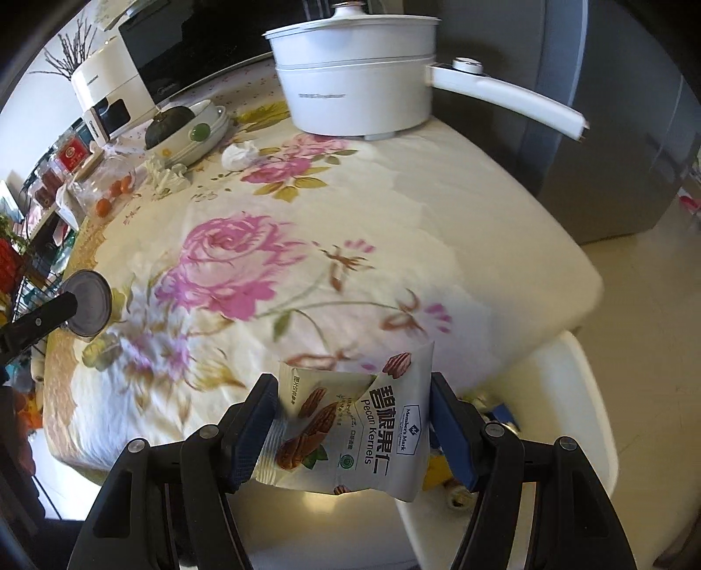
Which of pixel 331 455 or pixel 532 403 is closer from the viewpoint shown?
pixel 331 455

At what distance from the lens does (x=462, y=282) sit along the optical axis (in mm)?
196

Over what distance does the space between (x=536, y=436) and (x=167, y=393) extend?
0.447 meters

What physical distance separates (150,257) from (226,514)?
341 millimetres

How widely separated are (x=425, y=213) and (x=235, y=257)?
0.602ft

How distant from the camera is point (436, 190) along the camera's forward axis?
0.248 metres

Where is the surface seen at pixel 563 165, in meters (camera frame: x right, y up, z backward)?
(0.320, 0.215, -0.271)

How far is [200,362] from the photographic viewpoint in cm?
19.2

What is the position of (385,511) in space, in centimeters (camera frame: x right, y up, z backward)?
(3.0, -18.7, -19.5)

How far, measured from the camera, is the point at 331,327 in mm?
192

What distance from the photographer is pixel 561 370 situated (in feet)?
0.738

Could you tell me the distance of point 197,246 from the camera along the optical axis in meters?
0.255

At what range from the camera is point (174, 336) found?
0.211 m

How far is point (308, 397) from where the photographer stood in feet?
0.340

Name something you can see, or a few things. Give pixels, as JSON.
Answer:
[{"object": "white bin", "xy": [582, 394]}, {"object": "microwave", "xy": [184, 48]}, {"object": "long handle", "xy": [503, 94]}]

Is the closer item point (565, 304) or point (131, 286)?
point (565, 304)

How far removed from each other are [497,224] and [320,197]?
0.178 m

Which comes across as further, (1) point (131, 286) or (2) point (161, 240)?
(2) point (161, 240)
